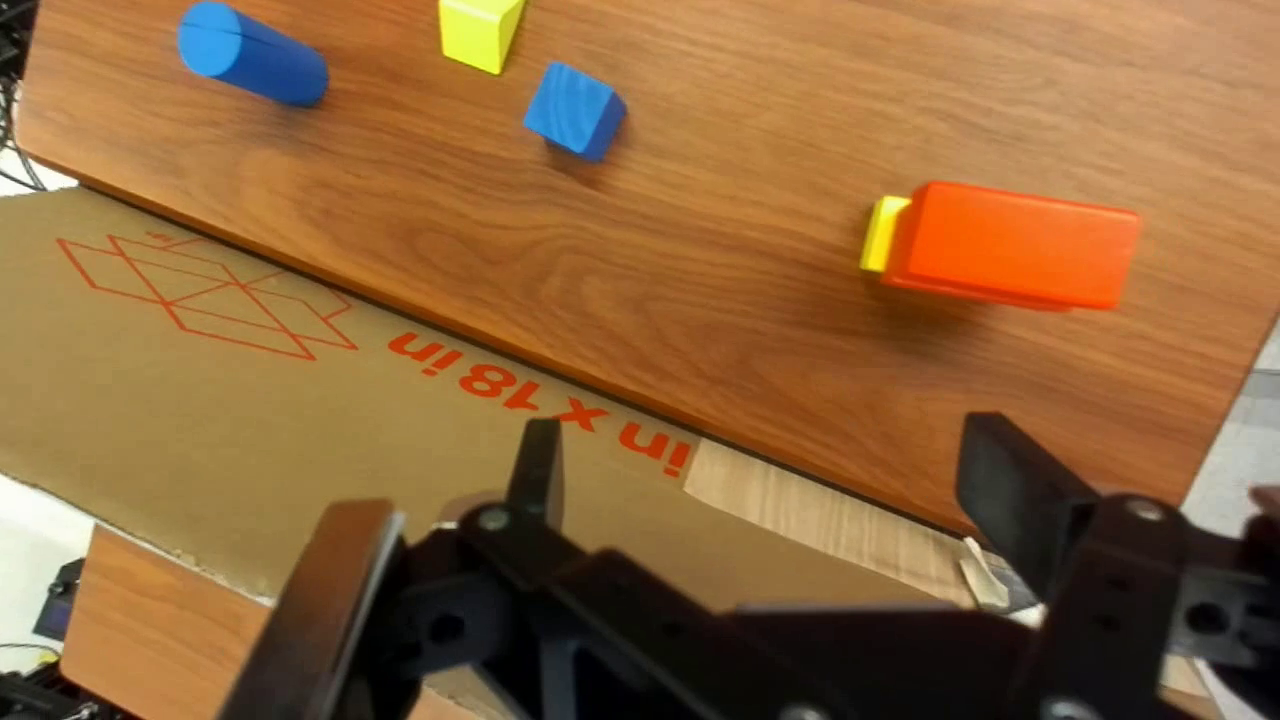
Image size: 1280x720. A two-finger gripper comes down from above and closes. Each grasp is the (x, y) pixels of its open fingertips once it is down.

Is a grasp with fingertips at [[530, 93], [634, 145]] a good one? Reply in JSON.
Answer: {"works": true}

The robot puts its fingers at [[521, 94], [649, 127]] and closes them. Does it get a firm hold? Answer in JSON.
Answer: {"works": true}

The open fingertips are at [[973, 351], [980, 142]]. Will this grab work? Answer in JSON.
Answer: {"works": true}

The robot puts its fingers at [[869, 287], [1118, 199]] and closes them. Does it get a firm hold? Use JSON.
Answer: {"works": true}

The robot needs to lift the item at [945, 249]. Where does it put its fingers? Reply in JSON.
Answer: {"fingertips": [[973, 332], [1012, 171]]}

